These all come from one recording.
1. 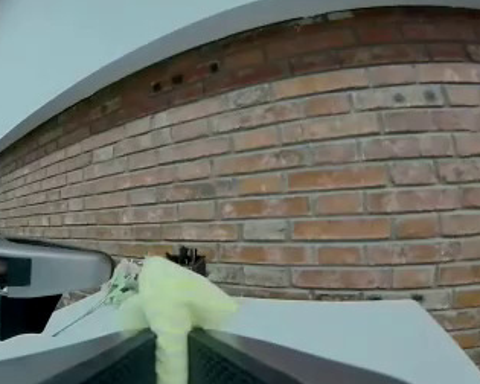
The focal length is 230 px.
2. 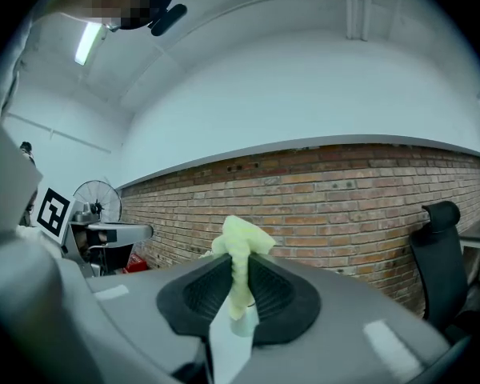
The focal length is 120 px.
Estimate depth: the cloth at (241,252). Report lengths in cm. 10 cm.
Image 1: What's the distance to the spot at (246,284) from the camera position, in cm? 61 cm.
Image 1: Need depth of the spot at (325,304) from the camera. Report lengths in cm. 51 cm.
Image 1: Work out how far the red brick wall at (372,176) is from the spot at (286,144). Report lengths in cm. 22 cm.
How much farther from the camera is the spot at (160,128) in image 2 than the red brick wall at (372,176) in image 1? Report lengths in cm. 61 cm.
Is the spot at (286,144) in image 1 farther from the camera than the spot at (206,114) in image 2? No.
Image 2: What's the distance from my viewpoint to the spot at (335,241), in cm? 53 cm.
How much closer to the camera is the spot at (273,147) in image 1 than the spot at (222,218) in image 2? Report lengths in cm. 21 cm.
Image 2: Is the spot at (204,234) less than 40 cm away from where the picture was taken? No.
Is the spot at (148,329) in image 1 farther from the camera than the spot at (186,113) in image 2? No.
